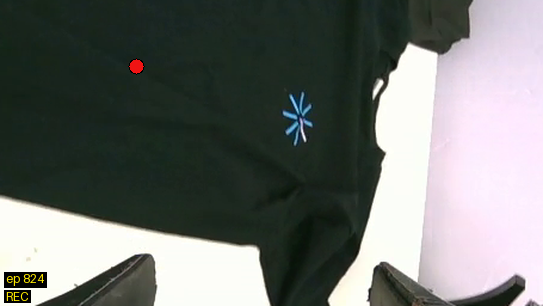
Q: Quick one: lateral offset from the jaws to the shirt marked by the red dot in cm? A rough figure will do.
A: 9 cm to the left
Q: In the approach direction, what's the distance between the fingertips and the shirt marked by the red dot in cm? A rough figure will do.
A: about 20 cm
